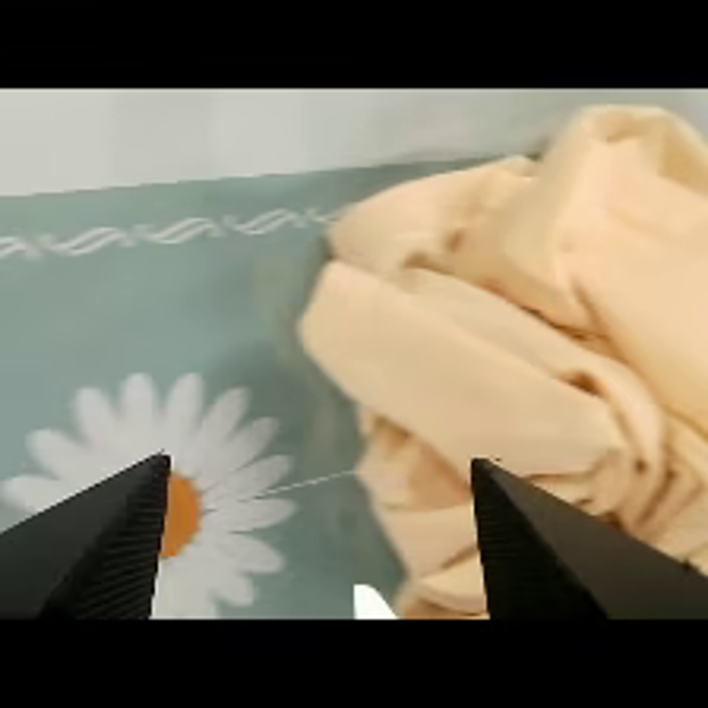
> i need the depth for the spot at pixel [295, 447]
13.0 in
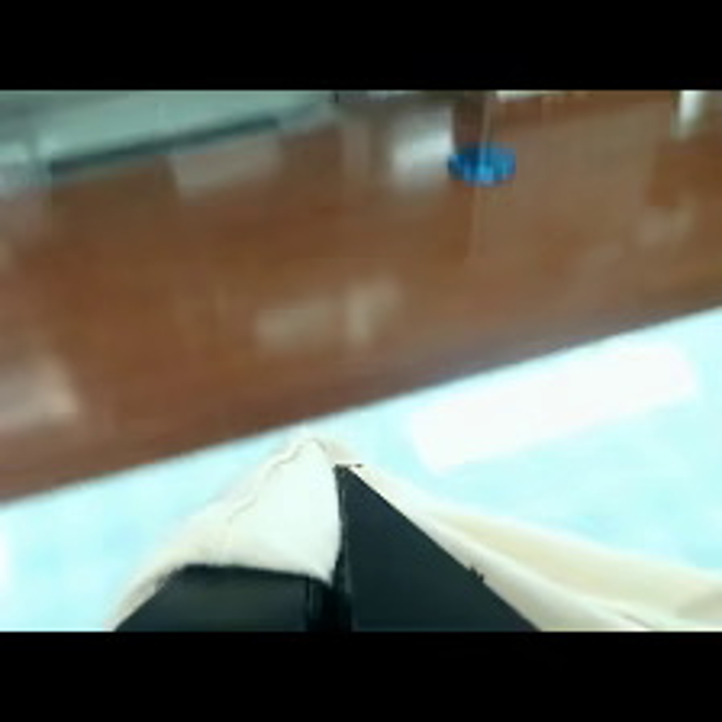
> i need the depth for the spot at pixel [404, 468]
31.8 in
